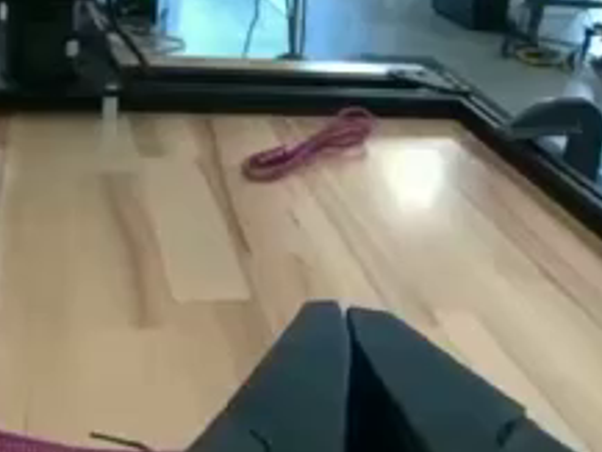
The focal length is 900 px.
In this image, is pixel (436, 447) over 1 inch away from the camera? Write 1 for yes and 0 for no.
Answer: 1
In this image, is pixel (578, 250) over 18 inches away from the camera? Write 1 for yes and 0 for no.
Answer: 1
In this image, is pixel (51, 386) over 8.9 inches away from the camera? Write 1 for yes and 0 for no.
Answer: 1
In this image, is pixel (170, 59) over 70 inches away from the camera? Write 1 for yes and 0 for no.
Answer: 0
